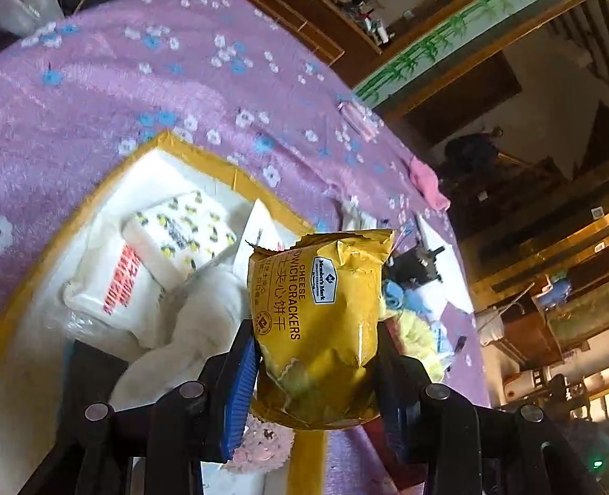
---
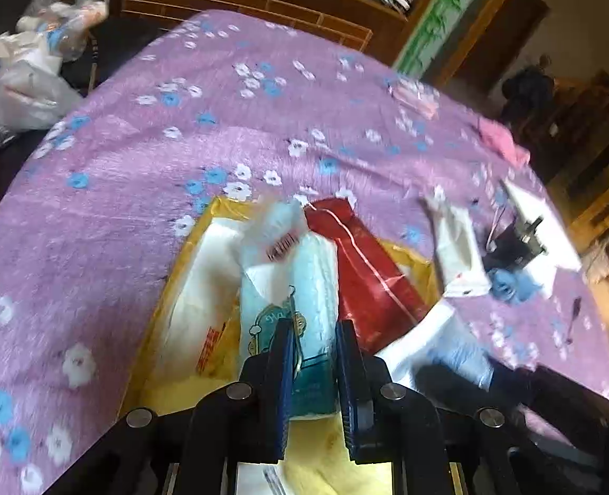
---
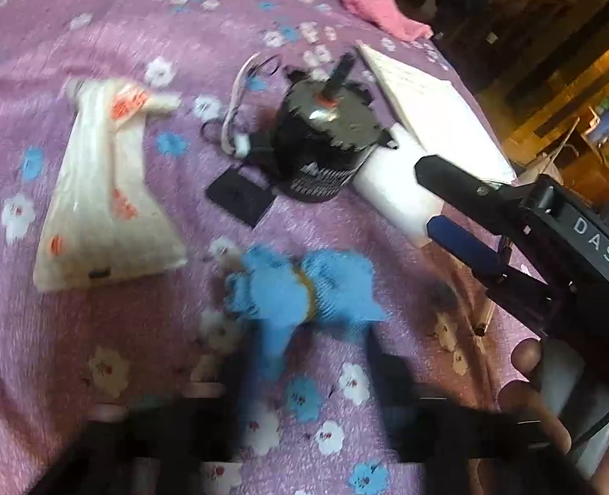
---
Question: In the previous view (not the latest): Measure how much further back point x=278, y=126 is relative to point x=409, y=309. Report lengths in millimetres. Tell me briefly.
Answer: Estimated 171 mm.

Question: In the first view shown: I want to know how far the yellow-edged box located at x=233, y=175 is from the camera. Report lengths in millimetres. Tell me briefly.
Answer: 260 mm or so.

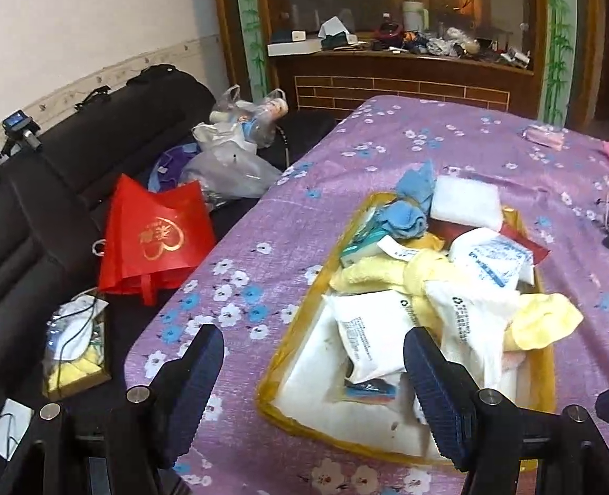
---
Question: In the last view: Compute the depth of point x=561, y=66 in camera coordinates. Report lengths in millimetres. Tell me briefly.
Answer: Roughly 946 mm from the viewpoint.

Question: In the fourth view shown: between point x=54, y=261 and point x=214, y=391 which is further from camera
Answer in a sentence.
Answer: My answer is point x=54, y=261.

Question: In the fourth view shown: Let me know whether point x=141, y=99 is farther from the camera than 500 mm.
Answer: yes

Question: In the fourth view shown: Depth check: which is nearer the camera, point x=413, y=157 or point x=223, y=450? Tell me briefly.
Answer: Closer: point x=223, y=450

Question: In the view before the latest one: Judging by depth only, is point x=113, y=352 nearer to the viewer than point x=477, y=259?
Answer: yes

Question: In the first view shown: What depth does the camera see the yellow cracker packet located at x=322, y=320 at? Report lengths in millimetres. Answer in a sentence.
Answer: That's 94 mm.

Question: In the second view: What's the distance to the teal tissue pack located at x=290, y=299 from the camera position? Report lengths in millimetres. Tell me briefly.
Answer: 120 mm, roughly.

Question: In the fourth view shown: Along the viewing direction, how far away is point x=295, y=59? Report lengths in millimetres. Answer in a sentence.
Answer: Point x=295, y=59 sits about 1340 mm away.

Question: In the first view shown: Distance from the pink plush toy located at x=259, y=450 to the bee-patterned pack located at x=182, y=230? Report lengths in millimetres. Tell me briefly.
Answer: Straight line: 145 mm.

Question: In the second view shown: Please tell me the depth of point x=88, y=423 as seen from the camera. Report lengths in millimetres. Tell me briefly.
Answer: Close to 138 mm.

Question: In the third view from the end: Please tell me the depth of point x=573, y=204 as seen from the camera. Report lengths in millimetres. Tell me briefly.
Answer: Depth: 1700 mm.

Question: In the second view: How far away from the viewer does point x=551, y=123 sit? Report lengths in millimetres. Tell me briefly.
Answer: Looks like 2496 mm.

